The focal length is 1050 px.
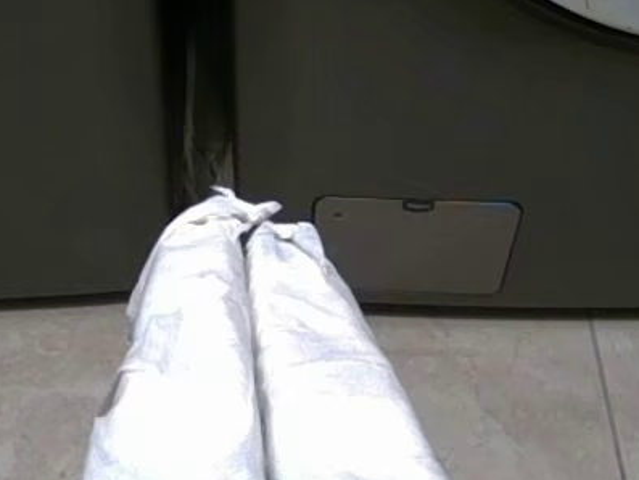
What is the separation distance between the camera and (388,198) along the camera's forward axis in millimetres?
845

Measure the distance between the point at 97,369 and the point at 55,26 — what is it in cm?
31.8

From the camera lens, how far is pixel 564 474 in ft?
2.805

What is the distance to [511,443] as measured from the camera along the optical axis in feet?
2.857

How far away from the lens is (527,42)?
74.3 cm

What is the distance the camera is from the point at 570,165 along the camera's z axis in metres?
0.824

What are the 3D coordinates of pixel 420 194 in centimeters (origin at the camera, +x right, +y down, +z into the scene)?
(7.4, -3.4, 84.2)

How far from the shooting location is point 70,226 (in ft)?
2.830

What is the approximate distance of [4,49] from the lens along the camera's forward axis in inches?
28.51

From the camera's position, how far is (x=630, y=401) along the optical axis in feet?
2.970

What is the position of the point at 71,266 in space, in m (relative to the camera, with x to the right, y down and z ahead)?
(-0.219, 0.023, 0.895)

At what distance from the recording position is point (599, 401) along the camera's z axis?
90.4cm

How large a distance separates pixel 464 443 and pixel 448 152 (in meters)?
0.238

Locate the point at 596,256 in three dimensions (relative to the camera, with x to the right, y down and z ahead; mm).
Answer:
(219, 16, 900)
